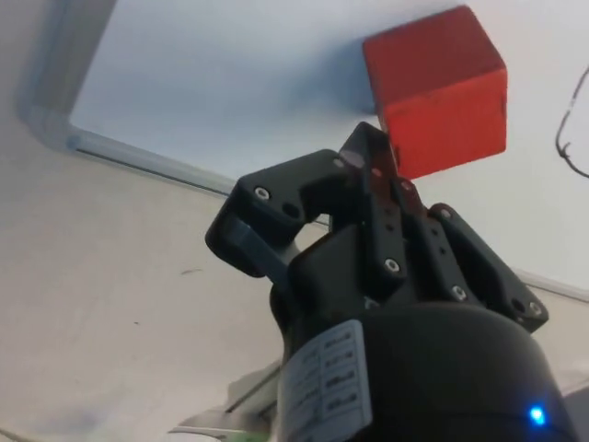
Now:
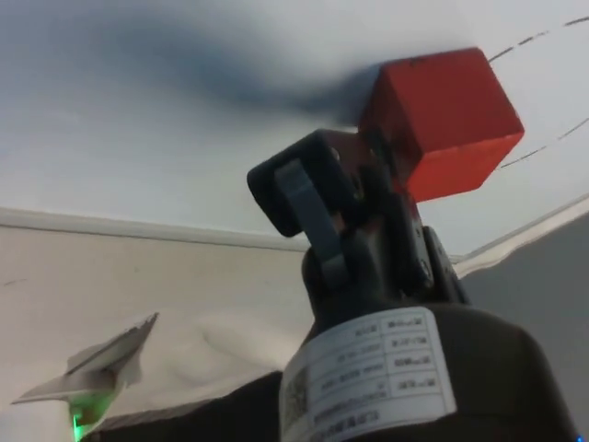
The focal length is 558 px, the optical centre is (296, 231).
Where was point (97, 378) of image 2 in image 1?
[253, 421]
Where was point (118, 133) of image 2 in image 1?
[285, 83]
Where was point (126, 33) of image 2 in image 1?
out of view
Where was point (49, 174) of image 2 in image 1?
[227, 130]
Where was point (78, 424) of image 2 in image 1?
out of view
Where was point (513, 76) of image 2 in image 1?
out of view
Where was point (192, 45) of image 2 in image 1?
out of view
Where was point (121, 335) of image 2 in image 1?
[279, 365]
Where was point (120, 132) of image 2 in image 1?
[286, 83]
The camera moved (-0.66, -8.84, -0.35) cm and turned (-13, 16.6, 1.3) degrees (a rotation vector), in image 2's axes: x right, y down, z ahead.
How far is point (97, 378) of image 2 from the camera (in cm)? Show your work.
In image 1: (253, 421)
Lens distortion: small
Without the rotation = (253, 421) rotated by (13, -16.6, -1.3) degrees = (91, 297)
Disparity in y = 297 - 378 = -81 px
Pixels from centre = 297 - 231 = 66 px
Depth = (focal length · move down - pixels from centre · move ahead) / disparity = (558 · (-8.84) - 66 · (-0.35)) / (-81) = (-4932.72 - (-23.1)) / (-81) = -4909.62 / (-81) = 60.6 cm
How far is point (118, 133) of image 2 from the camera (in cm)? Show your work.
In image 1: (285, 83)
Lens distortion: small
Without the rotation = (285, 83) rotated by (13, -16.6, -1.3) degrees = (102, -75)
Disparity in y = -75 - 133 = -208 px
Pixels from centre = -75 - 231 = -306 px
Depth = (focal length · move down - pixels from centre · move ahead) / disparity = (558 · (-8.84) - (-306) · (-0.35)) / (-208) = (-4932.72 - 107.1) / (-208) = -5039.82 / (-208) = 24.2 cm
